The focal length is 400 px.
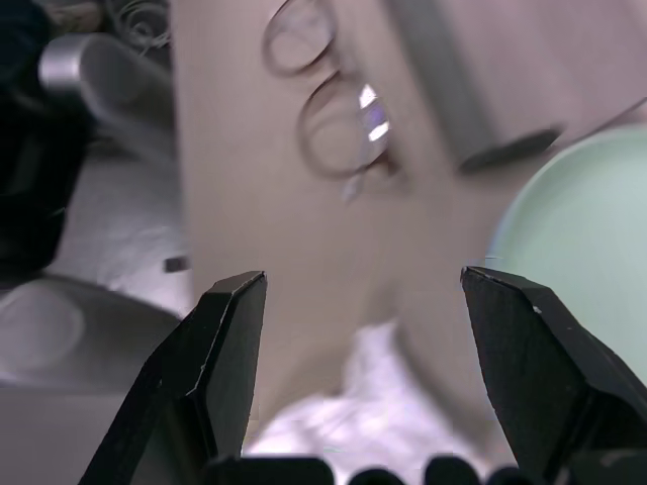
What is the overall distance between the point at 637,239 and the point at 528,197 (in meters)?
0.074

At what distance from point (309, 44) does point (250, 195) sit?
100 millimetres

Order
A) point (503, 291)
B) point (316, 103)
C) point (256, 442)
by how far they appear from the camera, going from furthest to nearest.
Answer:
point (316, 103), point (256, 442), point (503, 291)

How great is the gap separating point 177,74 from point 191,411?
0.766 feet

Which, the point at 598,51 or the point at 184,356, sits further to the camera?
the point at 598,51

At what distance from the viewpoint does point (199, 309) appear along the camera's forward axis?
76 millimetres

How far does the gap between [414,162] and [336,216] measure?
55 mm

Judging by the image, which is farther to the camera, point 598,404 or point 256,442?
point 256,442

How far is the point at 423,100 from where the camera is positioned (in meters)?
0.232

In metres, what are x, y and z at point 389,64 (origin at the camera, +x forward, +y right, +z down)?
(0.236, 0.043, -0.108)

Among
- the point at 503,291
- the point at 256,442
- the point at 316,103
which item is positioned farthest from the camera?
the point at 316,103

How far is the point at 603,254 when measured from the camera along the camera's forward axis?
21.3 cm

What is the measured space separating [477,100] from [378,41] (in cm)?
6.9

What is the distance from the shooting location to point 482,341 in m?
0.092

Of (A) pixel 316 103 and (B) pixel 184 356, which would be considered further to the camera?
(A) pixel 316 103

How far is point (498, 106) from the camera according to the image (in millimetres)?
220

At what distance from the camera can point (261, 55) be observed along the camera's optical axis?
0.774 feet

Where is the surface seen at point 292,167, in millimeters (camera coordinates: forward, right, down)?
(221, -14, -43)

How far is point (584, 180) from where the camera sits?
0.216 m

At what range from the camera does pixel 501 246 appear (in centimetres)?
19.9

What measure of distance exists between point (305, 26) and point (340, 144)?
8.2 centimetres

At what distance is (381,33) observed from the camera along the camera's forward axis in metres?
0.238

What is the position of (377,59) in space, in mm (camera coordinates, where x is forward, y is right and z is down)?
(238, 36, -112)
